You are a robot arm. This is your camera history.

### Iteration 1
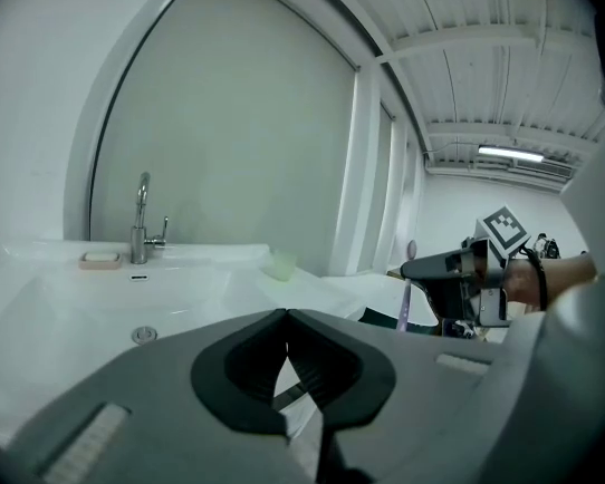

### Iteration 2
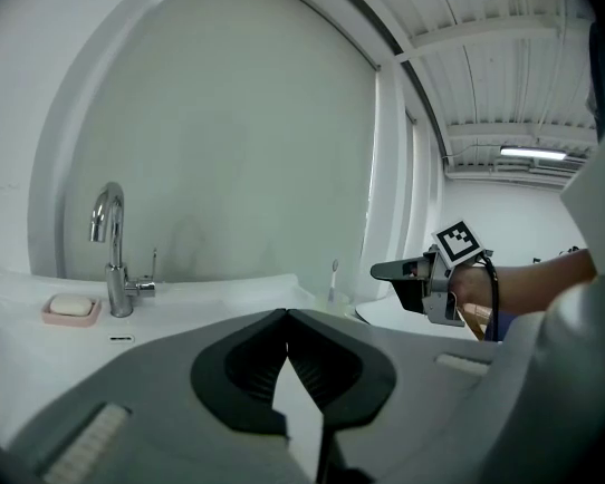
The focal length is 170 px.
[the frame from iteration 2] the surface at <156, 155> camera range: 13.6 in
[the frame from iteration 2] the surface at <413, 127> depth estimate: 69.7 in
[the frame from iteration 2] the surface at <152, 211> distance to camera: 14.6 in
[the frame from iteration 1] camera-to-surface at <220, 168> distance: 25.7 in
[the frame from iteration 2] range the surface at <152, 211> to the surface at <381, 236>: 50.1 in
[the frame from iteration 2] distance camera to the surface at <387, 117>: 43.0 in
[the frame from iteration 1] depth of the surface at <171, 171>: 20.0 in
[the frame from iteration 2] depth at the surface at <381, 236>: 45.8 in
